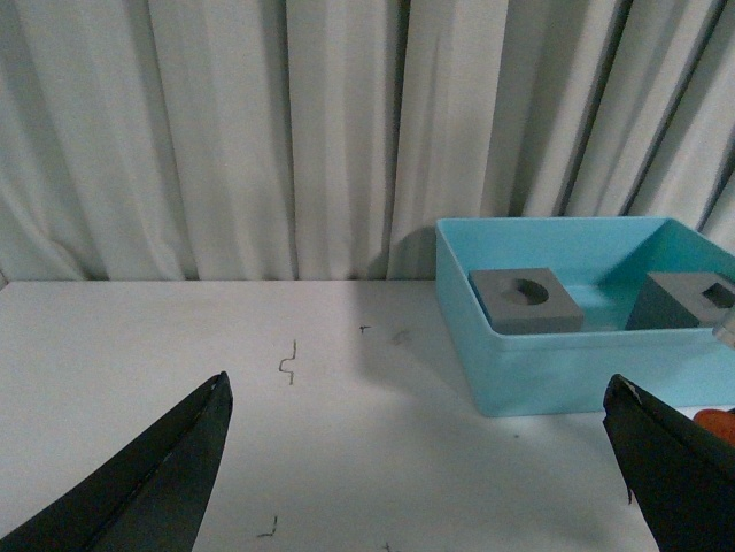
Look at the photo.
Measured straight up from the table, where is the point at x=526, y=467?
0.000 m

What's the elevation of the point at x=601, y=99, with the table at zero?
0.237 m

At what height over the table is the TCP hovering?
0.264 m

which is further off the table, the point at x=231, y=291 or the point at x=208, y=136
The point at x=208, y=136

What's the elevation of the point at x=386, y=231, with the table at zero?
0.075 m

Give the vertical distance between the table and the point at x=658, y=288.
0.079 m

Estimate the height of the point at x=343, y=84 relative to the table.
0.254 m

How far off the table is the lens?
0.337 m

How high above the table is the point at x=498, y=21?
0.314 m

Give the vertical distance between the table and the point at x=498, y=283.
0.083 m

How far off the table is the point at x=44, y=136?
0.197 m

